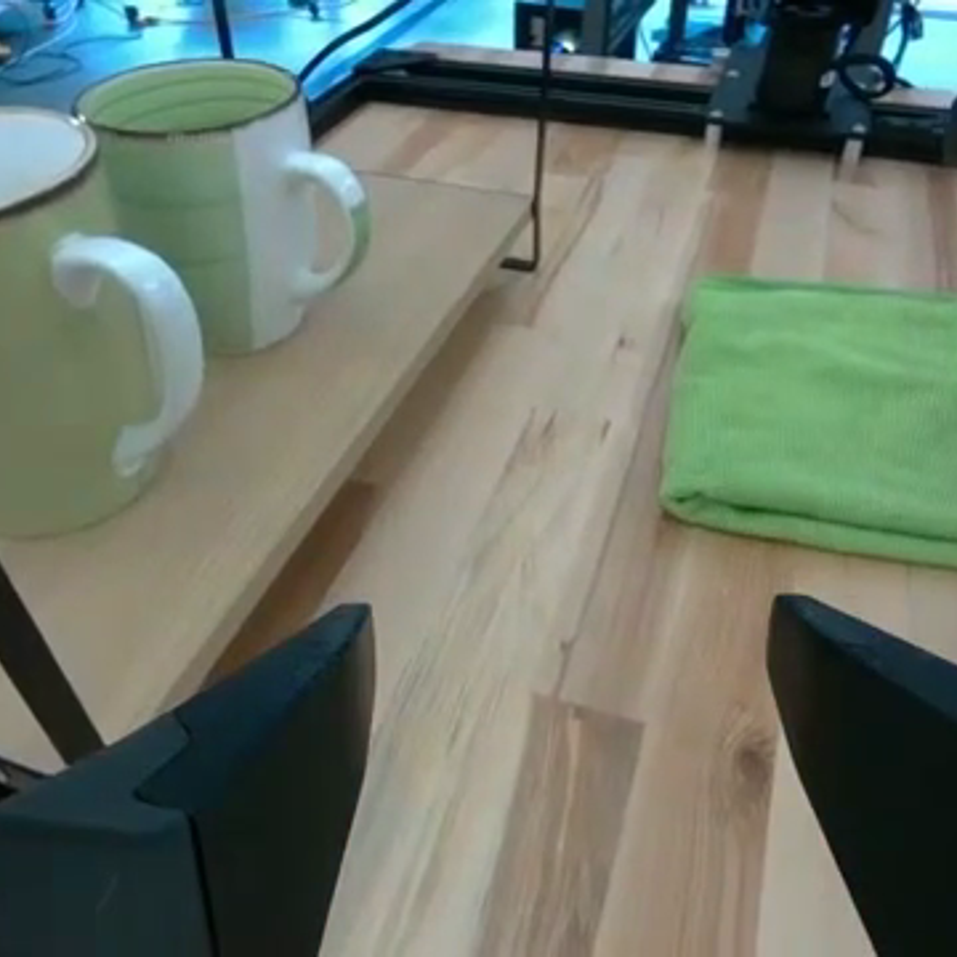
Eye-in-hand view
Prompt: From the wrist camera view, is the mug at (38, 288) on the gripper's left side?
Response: Yep.

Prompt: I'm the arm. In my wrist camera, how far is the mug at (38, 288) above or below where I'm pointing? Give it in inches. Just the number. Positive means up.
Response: 1.0

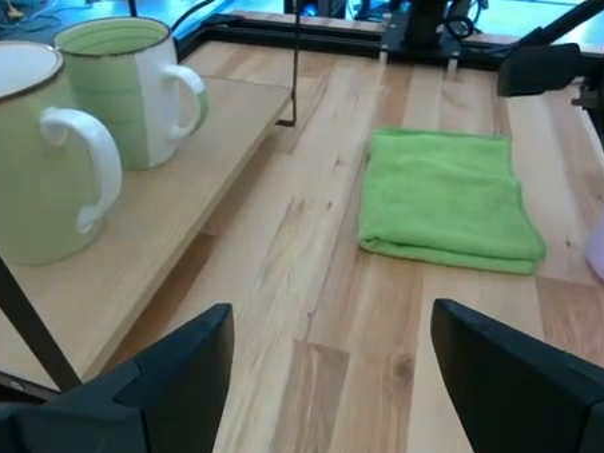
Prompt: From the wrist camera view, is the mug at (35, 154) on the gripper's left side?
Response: Yep.

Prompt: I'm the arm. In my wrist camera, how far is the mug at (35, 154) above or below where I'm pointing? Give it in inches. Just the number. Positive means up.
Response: 0.8

